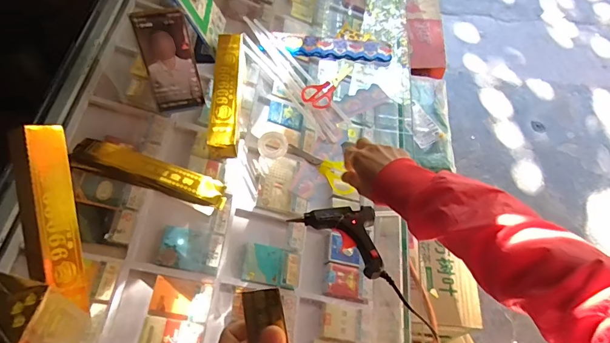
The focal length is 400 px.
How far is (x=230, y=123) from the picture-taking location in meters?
0.60

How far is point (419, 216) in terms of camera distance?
432mm

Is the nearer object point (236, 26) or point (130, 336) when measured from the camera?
point (130, 336)

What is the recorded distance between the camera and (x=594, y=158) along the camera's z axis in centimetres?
150.7

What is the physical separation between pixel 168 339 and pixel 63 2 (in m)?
0.87

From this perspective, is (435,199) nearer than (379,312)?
Yes

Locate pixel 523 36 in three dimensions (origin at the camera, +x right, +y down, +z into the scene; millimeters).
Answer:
(1018, -628, 1857)

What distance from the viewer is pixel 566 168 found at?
59.29 inches

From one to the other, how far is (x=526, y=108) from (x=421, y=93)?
0.90m

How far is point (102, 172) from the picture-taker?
596 millimetres

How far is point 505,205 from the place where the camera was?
394 mm

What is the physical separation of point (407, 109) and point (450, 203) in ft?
1.86

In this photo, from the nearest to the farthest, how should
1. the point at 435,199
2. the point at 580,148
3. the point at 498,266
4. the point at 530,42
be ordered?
the point at 498,266
the point at 435,199
the point at 580,148
the point at 530,42

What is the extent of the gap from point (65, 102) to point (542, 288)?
28.86 inches

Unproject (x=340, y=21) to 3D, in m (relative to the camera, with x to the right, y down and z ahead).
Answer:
(0.092, -0.391, 1.039)

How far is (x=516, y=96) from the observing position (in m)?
1.69

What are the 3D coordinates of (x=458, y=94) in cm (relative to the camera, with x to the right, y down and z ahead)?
(63.7, -32.1, 165.3)

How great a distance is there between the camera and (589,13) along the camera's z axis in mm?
1911

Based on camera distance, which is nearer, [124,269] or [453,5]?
[124,269]

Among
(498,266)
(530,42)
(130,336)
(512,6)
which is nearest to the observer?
(498,266)

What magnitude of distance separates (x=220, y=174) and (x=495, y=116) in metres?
1.33

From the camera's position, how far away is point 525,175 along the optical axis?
4.906ft

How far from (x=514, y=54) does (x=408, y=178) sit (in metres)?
1.70
